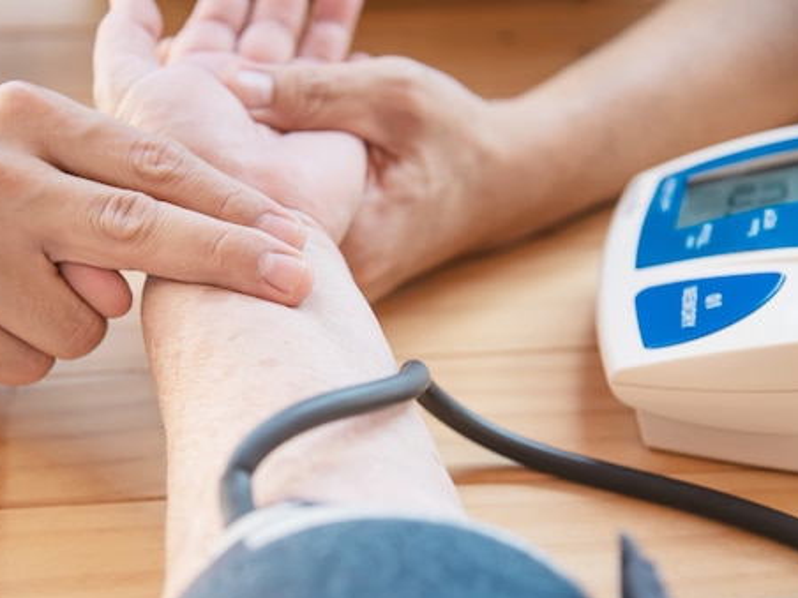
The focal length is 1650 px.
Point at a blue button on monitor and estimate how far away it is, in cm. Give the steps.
Position in the image: (700, 306)
Edge pixels: (638, 325), (782, 283)
Size in pixels = √((782 - 638)² + (325 - 283)²) = 150 px
Physical size ≈ 4.4 cm
Depth = focal length × physical size / size in pixels = 1650 × 4.4 / 150 = 48.4 cm
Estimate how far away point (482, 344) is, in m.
0.526
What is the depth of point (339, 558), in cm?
33.5
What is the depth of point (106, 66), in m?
0.539
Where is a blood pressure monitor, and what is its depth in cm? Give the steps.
Position in the image: (738, 302)
Edge pixels: (731, 457), (749, 136)
Size in pixels = √((749 - 731)² + (457 - 136)²) = 322 px
Physical size ≈ 9.3 cm
Depth = focal length × physical size / size in pixels = 1650 × 9.3 / 322 = 47.7 cm
